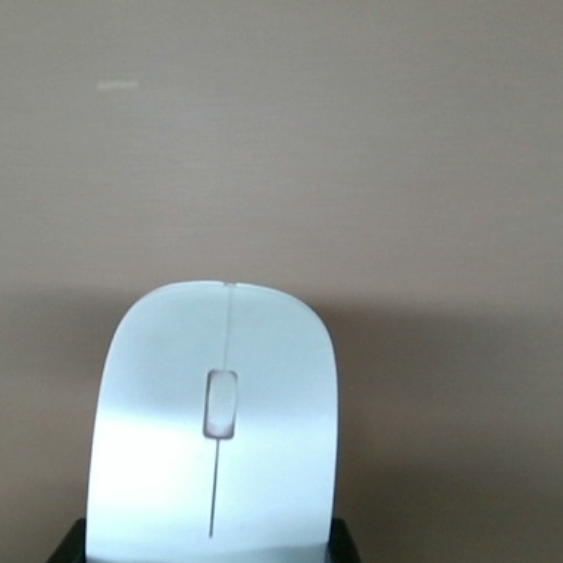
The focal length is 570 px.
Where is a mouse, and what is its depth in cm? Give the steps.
Pixel: (215, 456)
Edges: (90, 474), (333, 489)
Span in pixels = √((333 − 90)² + (489 − 474)²) = 243 px
Physical span ≈ 5.8 cm
Depth = focal length × physical span / span in pixels = 570 × 5.8 / 243 = 13.6 cm
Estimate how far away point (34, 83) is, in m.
0.185
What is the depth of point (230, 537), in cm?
13.4
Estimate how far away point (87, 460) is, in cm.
20.7
